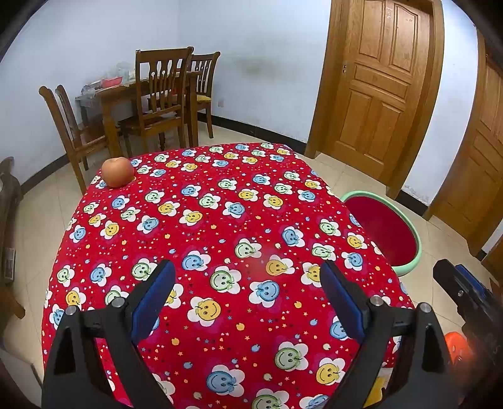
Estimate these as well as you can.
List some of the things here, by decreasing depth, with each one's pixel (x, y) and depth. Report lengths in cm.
yellow object: [200, 98]; 152.1 cm
brown wooden chair: [205, 64]; 146.3 cm
red plastic bowl: [106, 83]; 92.9 cm
brown wooden chair: [168, 68]; 92.4 cm
wooden dining table: [108, 97]; 75.8 cm

